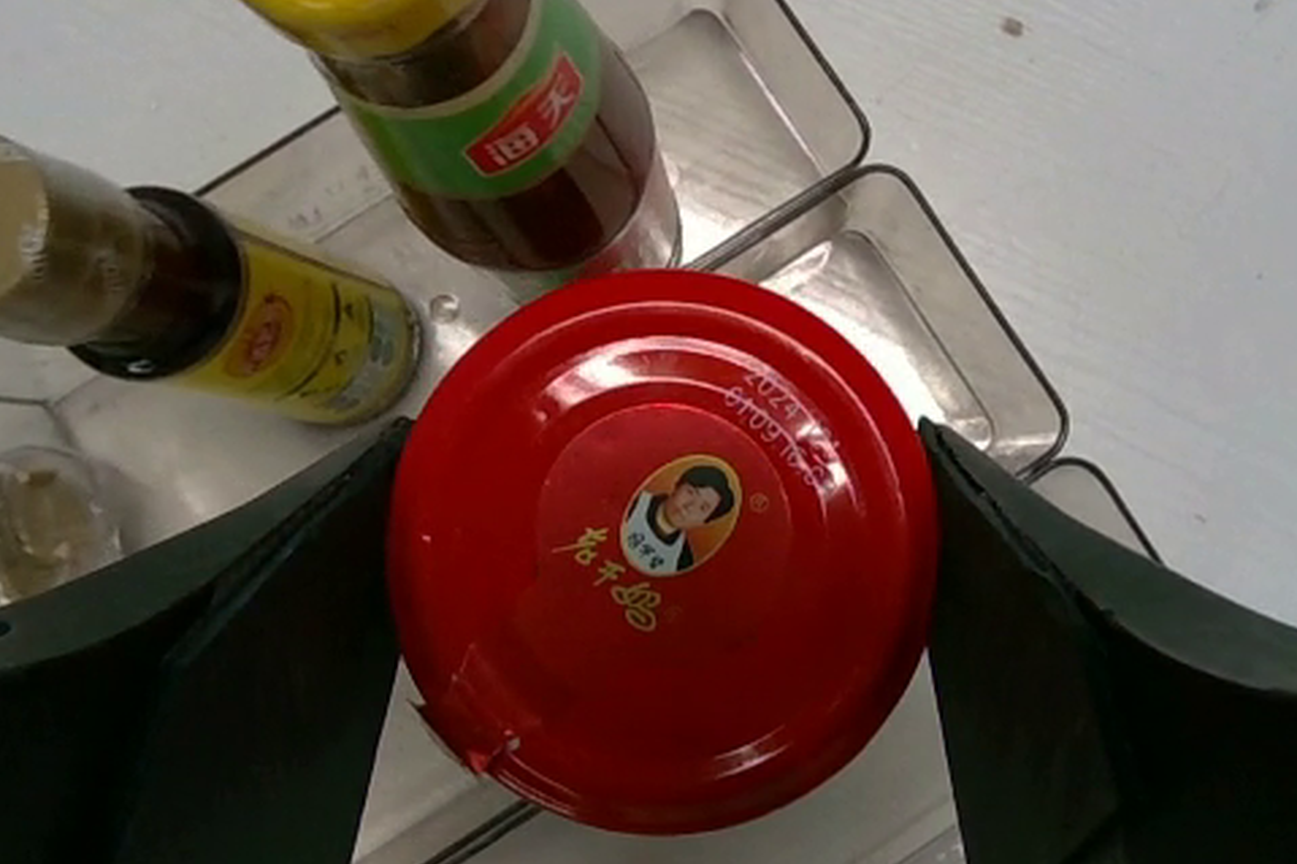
Q1. The red lid — depth? Tell me briefly.
A1. I'd estimate 11.9 centimetres.

Q2. how wide would u say the red lid is
Tell me briefly.
A2. Approximately 6.2 centimetres.

